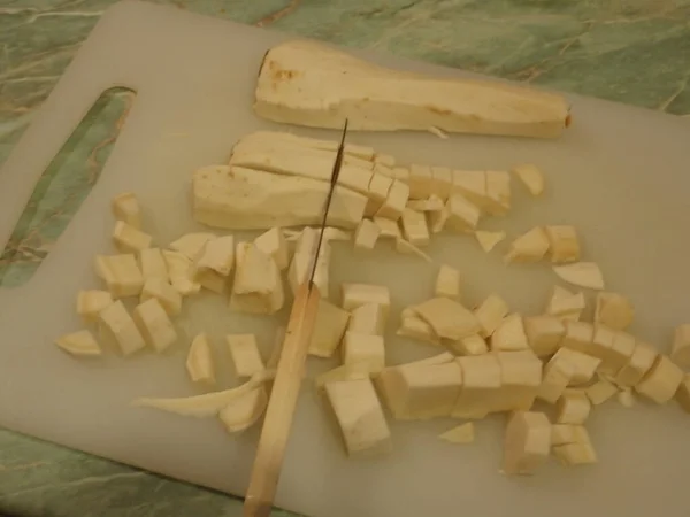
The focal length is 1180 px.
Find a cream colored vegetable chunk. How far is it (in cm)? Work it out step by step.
Pixel: (395, 98)
Opposite edges: (259, 79), (567, 118)
Size in pixels = sqrt((567 - 259)**2 + (118 - 79)**2) = 310 px
Real size ~ 16.5 cm
Distance from the camera = focal length * real size / size in pixels = 1180 * 16.5 / 310 = 62.8 cm
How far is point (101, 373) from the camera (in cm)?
54.5
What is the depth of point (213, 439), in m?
0.533
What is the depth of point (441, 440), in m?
0.542
